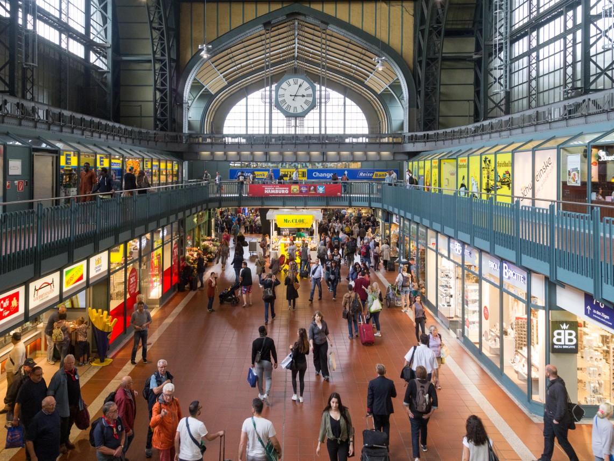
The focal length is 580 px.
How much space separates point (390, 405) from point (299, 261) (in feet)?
57.8

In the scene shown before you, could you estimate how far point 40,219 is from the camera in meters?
8.97

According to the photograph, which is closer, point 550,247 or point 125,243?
point 550,247

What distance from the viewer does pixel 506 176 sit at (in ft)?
59.9

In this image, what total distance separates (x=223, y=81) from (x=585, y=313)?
131 feet

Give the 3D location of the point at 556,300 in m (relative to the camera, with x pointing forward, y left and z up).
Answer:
(9.97, -4.23, -1.19)

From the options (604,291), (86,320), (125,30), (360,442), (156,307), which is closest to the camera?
(604,291)

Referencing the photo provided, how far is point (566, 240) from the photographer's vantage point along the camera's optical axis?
8754mm

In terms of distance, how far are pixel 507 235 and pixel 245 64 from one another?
36.4 metres

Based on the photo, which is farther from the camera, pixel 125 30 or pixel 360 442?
pixel 125 30

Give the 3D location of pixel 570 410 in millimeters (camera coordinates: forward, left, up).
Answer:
(8219, -3682, -2514)

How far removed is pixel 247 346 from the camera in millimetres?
14600

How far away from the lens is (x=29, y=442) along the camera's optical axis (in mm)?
7070

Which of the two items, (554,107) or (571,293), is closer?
(571,293)

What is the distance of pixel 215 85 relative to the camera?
146ft

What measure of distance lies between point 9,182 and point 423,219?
12.1 metres

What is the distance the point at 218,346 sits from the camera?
14.6 metres

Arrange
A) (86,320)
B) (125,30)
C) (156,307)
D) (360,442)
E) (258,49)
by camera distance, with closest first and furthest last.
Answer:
(360,442), (86,320), (156,307), (125,30), (258,49)

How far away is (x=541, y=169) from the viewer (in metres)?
15.6

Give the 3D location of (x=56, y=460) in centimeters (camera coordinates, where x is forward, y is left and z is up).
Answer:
(745, 325, -297)

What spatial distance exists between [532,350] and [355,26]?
29.4m

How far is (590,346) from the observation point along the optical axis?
10052 millimetres

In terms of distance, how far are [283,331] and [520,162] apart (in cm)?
841
